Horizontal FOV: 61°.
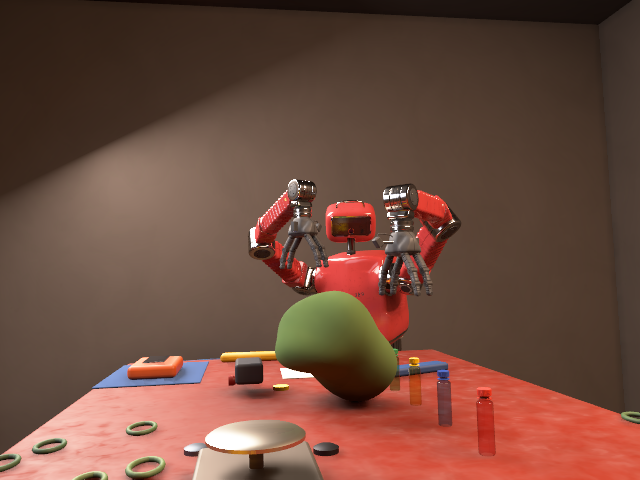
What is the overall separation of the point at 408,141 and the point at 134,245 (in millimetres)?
1644

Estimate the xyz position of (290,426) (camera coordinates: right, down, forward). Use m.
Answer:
(-0.034, 0.215, 0.621)

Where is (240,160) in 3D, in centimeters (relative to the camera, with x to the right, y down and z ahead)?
(-44.1, -44.1, 298.7)

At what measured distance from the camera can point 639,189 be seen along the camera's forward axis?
3.055 metres

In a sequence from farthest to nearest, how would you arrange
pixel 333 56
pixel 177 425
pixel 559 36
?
pixel 559 36 → pixel 333 56 → pixel 177 425

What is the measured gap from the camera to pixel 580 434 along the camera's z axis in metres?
0.803

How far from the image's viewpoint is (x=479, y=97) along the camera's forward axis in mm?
3224

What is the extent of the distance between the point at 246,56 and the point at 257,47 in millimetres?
83

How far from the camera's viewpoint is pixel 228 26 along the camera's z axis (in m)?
3.038

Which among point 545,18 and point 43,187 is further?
point 545,18

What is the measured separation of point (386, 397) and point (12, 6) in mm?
2969

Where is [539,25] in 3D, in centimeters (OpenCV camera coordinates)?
(135.5, -132.4, 332.1)

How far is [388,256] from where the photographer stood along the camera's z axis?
54.49 inches

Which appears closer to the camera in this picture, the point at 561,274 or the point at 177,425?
the point at 177,425

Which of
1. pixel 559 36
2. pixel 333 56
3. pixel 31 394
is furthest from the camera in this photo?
pixel 559 36

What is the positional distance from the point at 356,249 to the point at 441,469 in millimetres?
2382

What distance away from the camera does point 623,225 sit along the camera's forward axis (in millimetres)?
3187

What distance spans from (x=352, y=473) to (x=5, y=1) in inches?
126.21

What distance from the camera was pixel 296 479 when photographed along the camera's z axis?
1.839 feet

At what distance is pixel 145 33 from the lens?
296.8 centimetres

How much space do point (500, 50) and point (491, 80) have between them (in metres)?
0.201

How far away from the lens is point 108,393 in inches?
47.54

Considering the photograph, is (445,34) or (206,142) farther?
(445,34)
